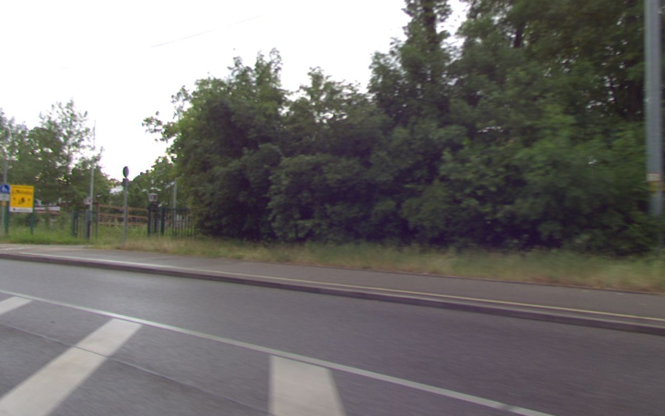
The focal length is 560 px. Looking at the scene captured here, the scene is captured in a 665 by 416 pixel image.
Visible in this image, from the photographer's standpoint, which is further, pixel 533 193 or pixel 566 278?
pixel 533 193

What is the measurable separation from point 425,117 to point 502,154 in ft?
9.87

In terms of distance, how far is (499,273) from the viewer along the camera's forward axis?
11213mm

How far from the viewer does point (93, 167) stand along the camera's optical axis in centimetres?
2866

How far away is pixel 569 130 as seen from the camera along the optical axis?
12.1 m

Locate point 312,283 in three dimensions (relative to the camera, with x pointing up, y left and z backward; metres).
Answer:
(-1.33, 0.35, -10.29)

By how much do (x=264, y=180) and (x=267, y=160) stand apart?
65 cm

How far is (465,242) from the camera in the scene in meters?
13.4

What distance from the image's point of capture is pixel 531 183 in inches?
471

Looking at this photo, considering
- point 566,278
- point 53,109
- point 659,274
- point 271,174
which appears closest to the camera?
point 659,274

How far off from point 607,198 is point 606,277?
3.36 metres

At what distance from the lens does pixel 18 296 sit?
10154 millimetres

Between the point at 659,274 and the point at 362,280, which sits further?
the point at 362,280

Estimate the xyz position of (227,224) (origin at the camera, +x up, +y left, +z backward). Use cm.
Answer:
(-56, 358, -1948)

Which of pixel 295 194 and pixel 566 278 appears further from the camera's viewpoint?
pixel 295 194

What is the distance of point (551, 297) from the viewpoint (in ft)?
28.0

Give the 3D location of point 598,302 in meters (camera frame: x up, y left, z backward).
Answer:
(-1.31, -3.77, -7.88)

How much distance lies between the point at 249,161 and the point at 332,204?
12.7 ft

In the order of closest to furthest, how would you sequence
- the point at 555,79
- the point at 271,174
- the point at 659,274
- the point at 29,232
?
the point at 659,274 < the point at 555,79 < the point at 271,174 < the point at 29,232

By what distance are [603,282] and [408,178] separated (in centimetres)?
711

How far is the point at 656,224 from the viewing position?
1227 cm

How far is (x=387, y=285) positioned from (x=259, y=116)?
9.91 m

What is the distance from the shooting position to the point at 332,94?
57.7 ft
